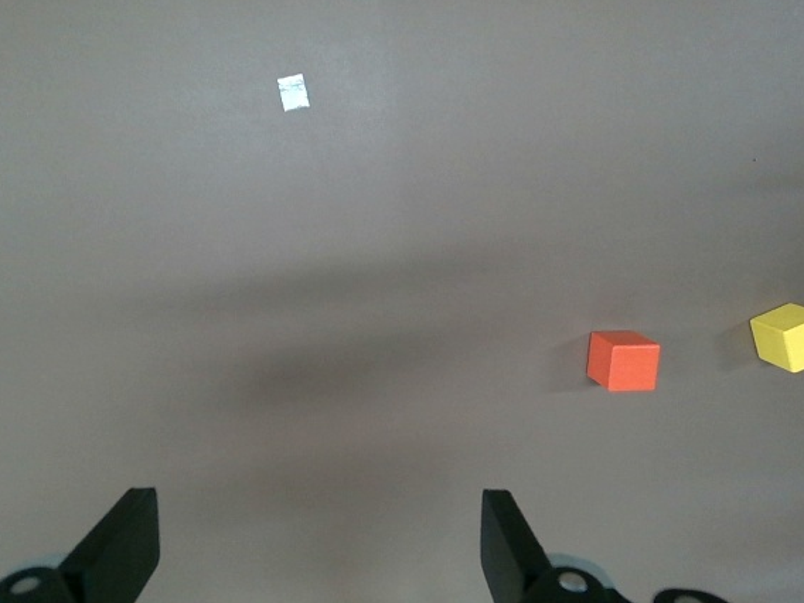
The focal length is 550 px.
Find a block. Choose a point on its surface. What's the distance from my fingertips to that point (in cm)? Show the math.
Where the fingertips would meet: at (322, 500), depth ~ 16.4 cm
Block: at (624, 358), depth ~ 54.2 cm
Ahead = object depth - fingertip depth = 54.2 - 16.4 = 37.8 cm
Right of the fingertips ~ 27.7 cm
Down from the fingertips ~ 0.3 cm
Distance = sqrt(ahead**2 + right**2 + down**2) = sqrt(37.8**2 + 27.7**2 + 0.3**2) = 46.9 cm
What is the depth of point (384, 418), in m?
0.590
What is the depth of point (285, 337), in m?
0.563
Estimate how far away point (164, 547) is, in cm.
60.5
